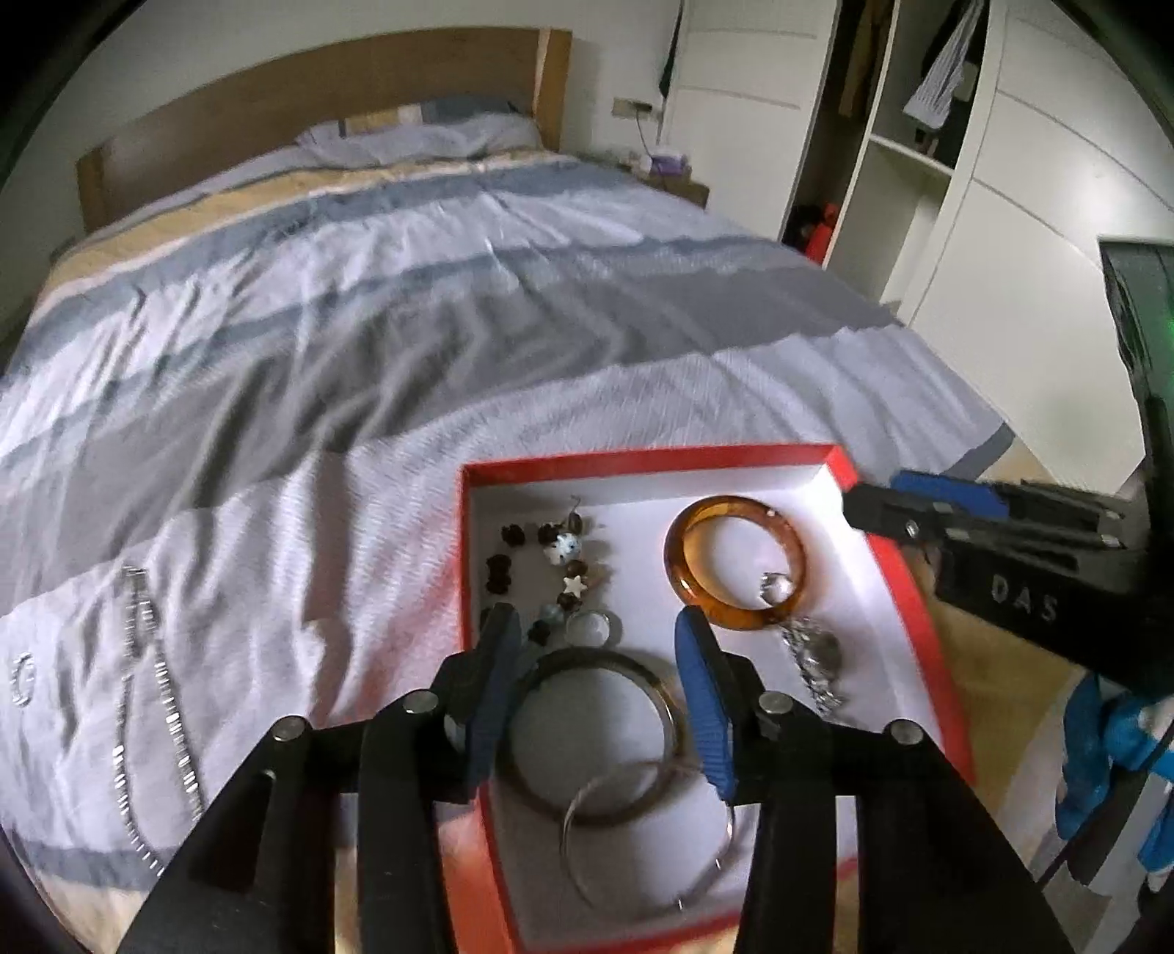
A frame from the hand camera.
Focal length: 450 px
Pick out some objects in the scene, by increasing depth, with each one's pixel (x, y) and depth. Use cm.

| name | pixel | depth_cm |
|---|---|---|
| red and white box | [585, 740] | 16.3 |
| silver ring | [580, 624] | 19.3 |
| amber bangle | [682, 580] | 20.5 |
| wooden nightstand | [694, 191] | 139.3 |

